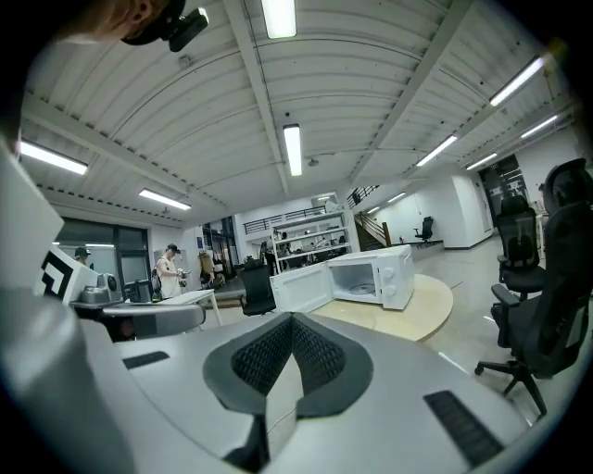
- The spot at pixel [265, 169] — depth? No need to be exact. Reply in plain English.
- The camera sees the spot at pixel [265, 169] at a depth of 2.7 metres.
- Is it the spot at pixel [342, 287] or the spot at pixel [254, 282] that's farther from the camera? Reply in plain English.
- Ranking the spot at pixel [342, 287] and the spot at pixel [254, 282] by depth, the farther comes out as the spot at pixel [254, 282].
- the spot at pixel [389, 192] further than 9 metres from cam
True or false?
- false
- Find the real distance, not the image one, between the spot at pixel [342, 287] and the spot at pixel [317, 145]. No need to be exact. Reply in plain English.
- The spot at pixel [342, 287] and the spot at pixel [317, 145] sit about 2.5 metres from each other.
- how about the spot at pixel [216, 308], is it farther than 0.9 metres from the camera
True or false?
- true
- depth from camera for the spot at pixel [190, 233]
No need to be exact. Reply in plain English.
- From where the picture was taken, the spot at pixel [190, 233] is about 4.4 metres away.
